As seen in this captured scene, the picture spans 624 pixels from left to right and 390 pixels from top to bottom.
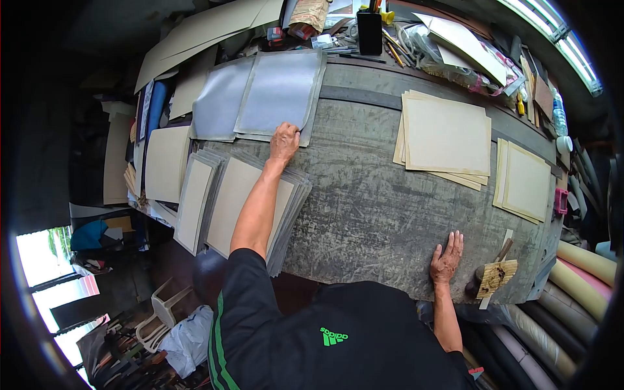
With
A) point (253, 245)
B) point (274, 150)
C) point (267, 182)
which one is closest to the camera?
point (253, 245)

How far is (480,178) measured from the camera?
0.472 m

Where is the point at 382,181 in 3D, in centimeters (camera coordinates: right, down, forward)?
(17.8, -6.6, 54.2)

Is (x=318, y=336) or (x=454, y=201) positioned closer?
(x=318, y=336)

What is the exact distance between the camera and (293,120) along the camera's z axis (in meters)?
0.566

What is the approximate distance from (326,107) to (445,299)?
65.7 centimetres

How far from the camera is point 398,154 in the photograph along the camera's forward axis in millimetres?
523

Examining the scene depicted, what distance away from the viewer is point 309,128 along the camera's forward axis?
56.3cm

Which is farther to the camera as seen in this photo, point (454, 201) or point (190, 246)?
point (190, 246)

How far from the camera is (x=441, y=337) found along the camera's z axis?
1.124 feet

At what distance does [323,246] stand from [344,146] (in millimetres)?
302

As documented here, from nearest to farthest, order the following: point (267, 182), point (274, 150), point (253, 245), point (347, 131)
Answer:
point (253, 245), point (267, 182), point (274, 150), point (347, 131)

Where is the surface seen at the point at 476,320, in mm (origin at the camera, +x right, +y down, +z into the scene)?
(1160, 847, 929)

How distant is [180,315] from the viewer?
4.872 ft

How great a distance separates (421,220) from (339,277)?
30.1 cm

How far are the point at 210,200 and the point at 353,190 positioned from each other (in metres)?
0.454

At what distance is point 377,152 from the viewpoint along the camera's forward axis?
1.760ft

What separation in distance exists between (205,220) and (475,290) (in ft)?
3.069

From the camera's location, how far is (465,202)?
0.491 metres

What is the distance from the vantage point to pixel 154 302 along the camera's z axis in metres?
1.297

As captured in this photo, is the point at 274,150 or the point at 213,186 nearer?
the point at 274,150

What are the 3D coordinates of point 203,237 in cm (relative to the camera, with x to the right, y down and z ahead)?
(-40.5, 11.5, 60.9)

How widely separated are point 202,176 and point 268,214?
312mm
